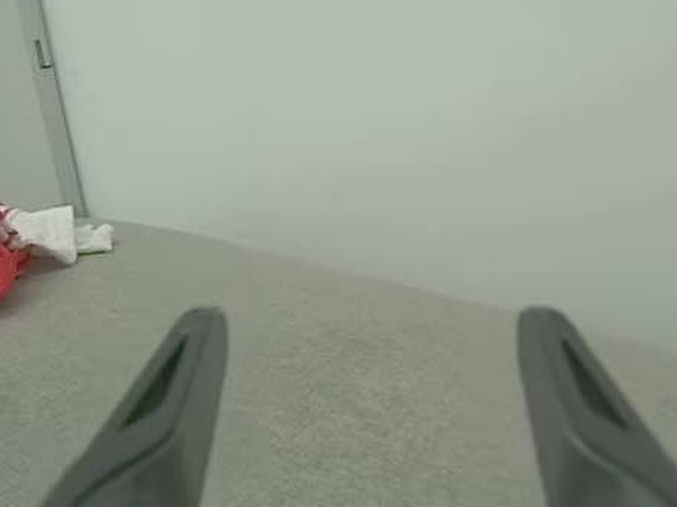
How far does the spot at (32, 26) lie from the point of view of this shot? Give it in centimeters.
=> Depth: 95.1 centimeters.
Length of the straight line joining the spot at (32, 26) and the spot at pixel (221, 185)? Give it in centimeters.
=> ~33.8 centimeters
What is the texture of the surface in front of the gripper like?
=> It has a fine, speckled texture, like woven fabric or carpet.
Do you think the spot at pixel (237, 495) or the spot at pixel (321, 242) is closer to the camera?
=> The spot at pixel (237, 495) is in front.
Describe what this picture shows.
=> Two gripper fingers point out over a mostly bare, textured surface beside a plain pale wall, with some crumpled red and white fabric at the left edge near a door or panel.
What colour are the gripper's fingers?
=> Grey.
